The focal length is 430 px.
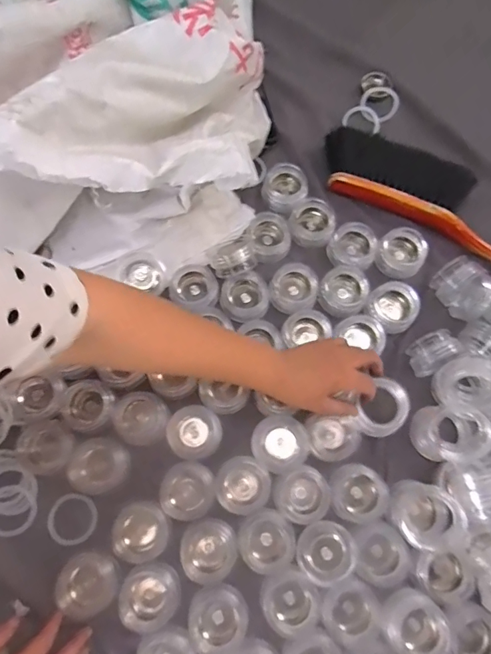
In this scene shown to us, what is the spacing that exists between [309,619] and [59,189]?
22.36 inches

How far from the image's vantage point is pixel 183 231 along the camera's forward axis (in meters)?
0.591

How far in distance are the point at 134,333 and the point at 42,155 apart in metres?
0.205

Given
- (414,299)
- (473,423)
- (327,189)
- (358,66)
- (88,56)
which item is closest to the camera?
(88,56)

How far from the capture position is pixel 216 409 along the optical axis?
51.4 centimetres

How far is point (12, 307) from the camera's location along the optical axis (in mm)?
246

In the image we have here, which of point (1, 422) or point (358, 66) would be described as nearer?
point (1, 422)

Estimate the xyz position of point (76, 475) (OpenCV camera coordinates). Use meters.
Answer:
(-0.191, 0.169, 0.490)

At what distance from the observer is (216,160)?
1.568ft

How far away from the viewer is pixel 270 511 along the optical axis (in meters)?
0.498

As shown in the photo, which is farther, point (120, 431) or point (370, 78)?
point (370, 78)

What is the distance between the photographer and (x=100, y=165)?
17.23 inches

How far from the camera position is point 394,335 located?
0.561 meters

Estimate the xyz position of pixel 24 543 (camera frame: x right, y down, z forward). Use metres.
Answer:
(-0.254, 0.249, 0.497)

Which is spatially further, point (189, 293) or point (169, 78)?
point (189, 293)

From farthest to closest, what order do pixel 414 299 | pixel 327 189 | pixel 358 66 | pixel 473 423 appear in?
pixel 358 66 → pixel 327 189 → pixel 414 299 → pixel 473 423

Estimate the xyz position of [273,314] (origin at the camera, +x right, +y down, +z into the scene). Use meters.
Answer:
(0.038, -0.016, 0.575)

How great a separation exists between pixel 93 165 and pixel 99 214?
6.38 inches

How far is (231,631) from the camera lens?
18.16 inches

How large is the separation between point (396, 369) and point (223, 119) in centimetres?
38.3

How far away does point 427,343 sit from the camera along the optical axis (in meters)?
0.518

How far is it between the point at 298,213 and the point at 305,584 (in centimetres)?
45.8

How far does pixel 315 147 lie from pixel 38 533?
62.9cm
